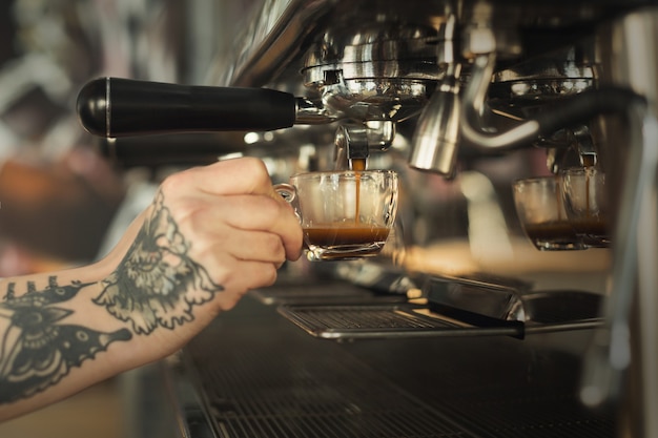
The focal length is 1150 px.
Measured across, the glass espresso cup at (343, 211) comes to 6.0 centimetres.
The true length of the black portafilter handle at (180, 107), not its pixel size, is 12.4 centimetres.
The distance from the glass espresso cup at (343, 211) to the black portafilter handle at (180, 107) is 11.4 centimetres.
